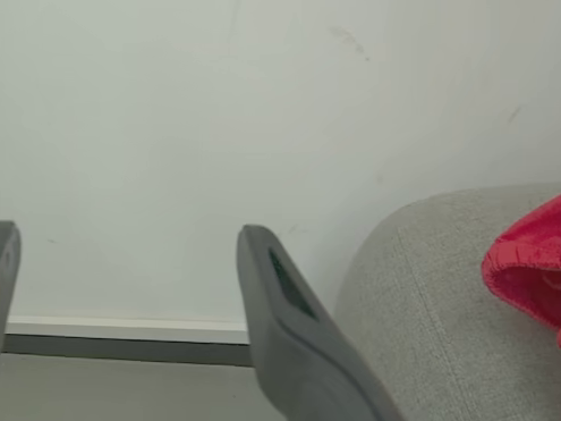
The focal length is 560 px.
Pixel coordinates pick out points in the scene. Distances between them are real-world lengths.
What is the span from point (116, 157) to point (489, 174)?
0.393 meters

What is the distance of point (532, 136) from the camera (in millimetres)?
620

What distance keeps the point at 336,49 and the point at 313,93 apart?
0.049 m

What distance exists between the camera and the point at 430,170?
634mm

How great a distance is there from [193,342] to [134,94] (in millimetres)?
340

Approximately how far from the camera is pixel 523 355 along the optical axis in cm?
33.8

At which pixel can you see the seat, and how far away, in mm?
[466, 367], 344 mm

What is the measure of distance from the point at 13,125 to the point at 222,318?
35.7cm

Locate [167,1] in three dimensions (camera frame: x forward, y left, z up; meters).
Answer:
(0.518, 0.107, 0.203)

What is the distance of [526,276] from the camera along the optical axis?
12.62 inches

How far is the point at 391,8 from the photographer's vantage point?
54.3cm

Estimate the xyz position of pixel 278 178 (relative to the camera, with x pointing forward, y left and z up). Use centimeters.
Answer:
(62.8, 0.4, 3.5)

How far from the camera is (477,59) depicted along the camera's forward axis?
1.885 feet

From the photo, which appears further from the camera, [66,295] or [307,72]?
[66,295]

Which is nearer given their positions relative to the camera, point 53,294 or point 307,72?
point 307,72

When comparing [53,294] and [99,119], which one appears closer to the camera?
[99,119]

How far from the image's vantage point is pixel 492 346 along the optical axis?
0.348 m

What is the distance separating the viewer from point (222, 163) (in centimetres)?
61.4
